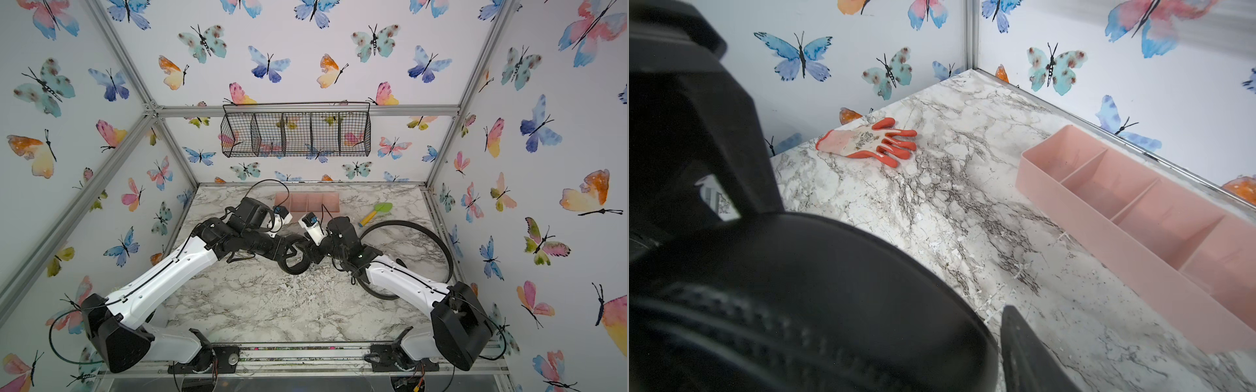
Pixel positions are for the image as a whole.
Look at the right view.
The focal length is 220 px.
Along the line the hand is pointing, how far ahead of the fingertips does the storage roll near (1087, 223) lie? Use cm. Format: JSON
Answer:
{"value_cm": 18.1}
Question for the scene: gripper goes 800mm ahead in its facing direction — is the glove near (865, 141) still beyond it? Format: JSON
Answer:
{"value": false}
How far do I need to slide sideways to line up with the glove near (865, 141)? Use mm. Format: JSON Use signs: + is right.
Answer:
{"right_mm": -174}
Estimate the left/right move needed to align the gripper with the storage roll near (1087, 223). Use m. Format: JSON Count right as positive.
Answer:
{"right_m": 0.186}
